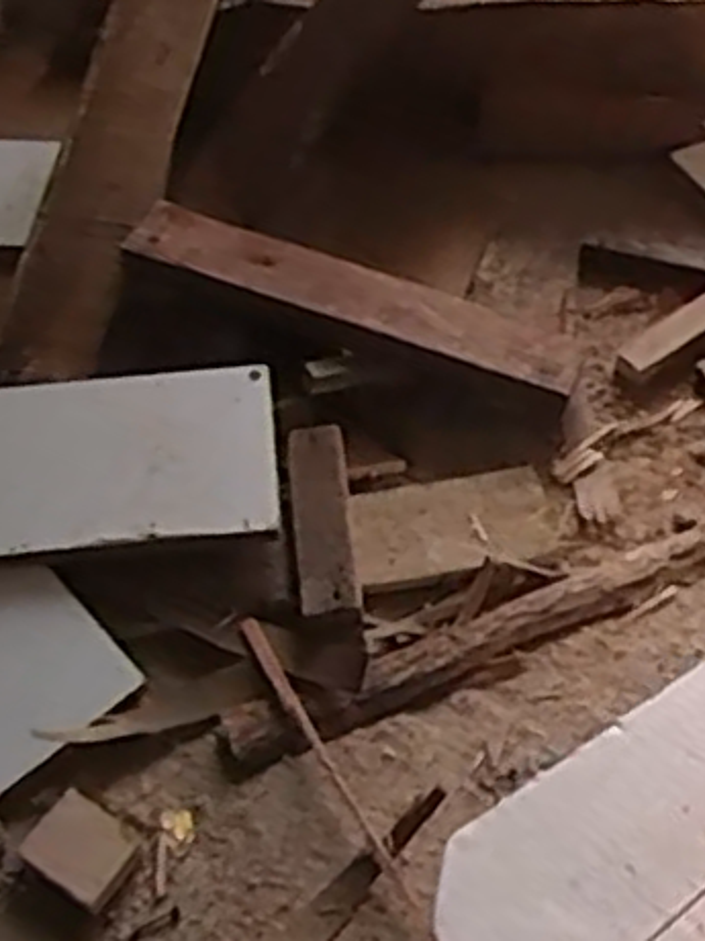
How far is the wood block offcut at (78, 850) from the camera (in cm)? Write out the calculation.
Opposite edges: (40, 818), (123, 882)
Actual size ~ 5.5 cm
Size in the image = sqrt((123 - 40)**2 + (882 - 818)**2) = 105 px
Focal length ~ 1250 px
Depth = focal length * actual size / size in the image = 1250 * 5.5 / 105 = 65.5 cm
